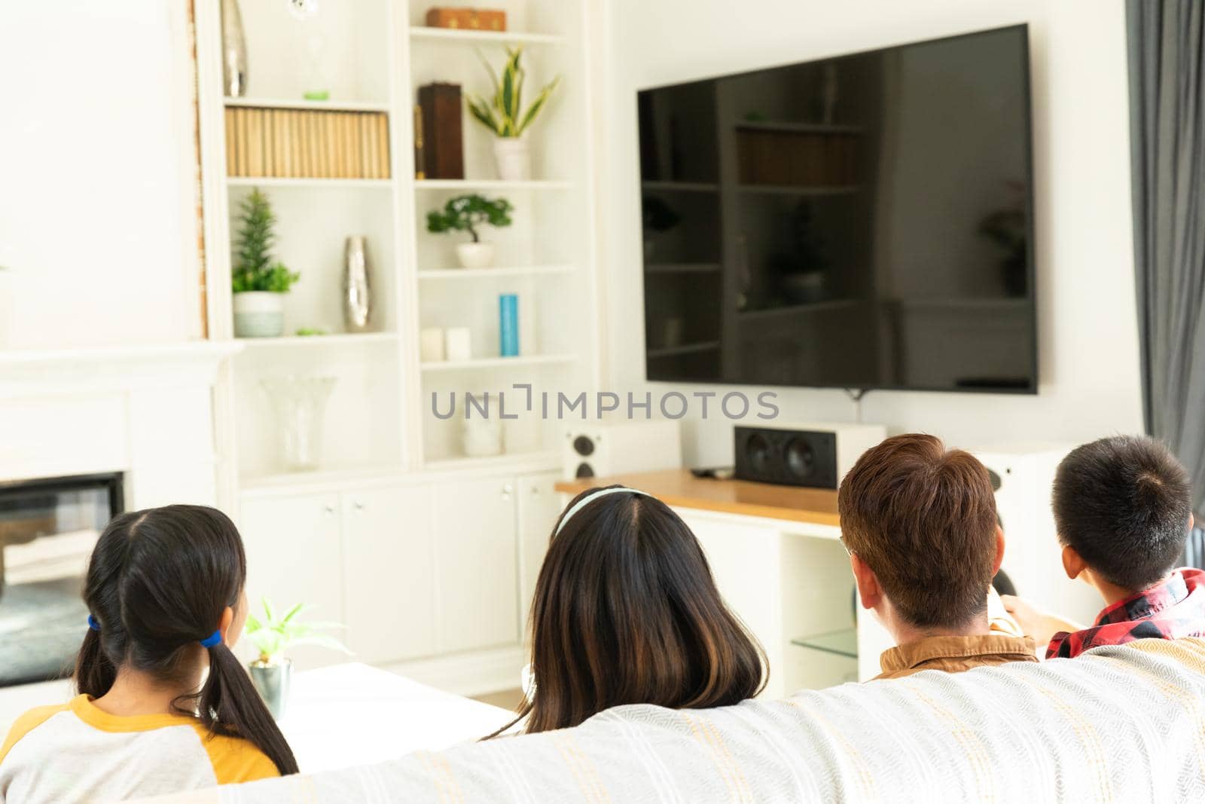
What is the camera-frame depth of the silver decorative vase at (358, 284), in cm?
462.9
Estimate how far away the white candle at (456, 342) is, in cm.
478.9
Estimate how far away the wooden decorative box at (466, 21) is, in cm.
482.0
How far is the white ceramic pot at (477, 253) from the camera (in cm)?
480.5
